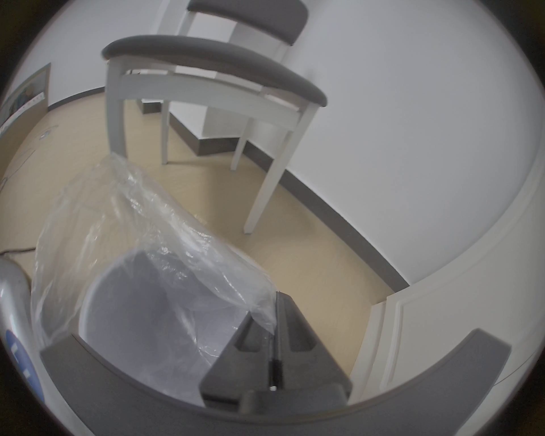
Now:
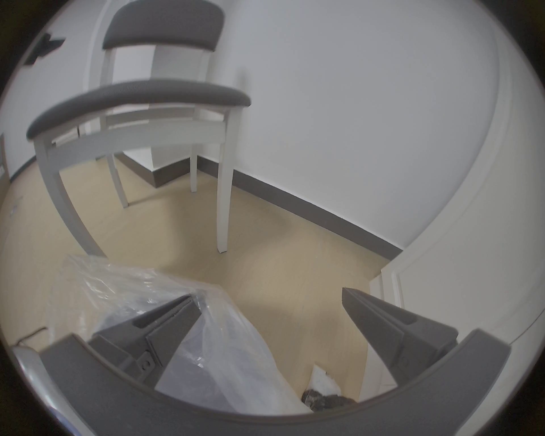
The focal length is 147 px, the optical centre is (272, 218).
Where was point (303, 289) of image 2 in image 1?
[311, 291]
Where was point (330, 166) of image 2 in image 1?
[368, 185]
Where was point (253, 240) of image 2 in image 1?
[278, 231]
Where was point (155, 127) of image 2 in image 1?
[240, 95]
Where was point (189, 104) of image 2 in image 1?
[279, 86]
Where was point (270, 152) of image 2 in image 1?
[315, 155]
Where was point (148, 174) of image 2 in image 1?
[194, 141]
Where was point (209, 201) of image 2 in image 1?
[245, 184]
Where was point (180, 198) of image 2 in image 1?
[218, 172]
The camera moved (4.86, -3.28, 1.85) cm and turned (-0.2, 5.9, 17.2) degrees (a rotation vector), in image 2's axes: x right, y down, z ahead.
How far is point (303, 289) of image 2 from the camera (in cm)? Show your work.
Same point in image 1: (311, 291)
Lens distortion: too large to triangulate
Depth by eye ~ 44.9 cm
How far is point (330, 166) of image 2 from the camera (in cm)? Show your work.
Same point in image 1: (368, 185)
Lens distortion: too large to triangulate
Depth by eye ~ 54.8 cm
